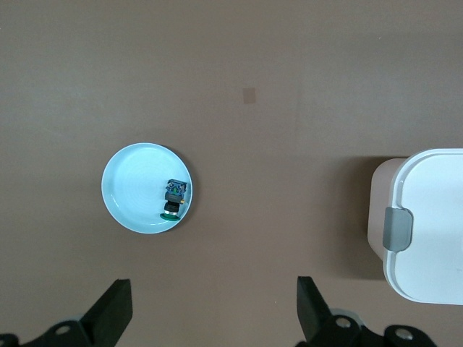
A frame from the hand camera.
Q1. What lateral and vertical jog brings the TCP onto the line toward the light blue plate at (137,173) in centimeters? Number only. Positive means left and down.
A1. (18.6, -3.2)

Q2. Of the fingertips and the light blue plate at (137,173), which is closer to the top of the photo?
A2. The light blue plate at (137,173).

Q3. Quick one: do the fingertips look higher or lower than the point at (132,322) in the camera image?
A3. Higher.

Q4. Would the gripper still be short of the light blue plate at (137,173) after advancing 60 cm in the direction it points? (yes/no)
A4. No.

